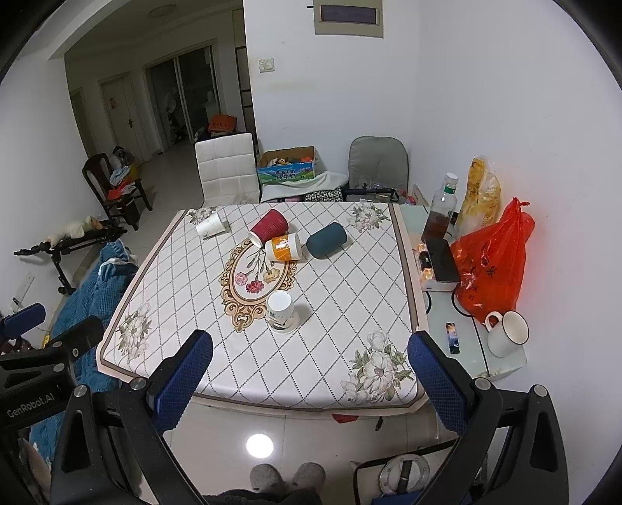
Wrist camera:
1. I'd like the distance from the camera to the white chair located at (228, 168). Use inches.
55.5 inches
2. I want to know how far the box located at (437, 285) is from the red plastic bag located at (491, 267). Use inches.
6.3 inches
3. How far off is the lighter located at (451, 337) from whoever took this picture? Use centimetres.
49.2 centimetres
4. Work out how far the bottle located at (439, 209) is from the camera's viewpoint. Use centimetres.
64.5 centimetres
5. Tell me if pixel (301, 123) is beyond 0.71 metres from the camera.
yes
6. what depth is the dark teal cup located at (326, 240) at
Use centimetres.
67.1 centimetres
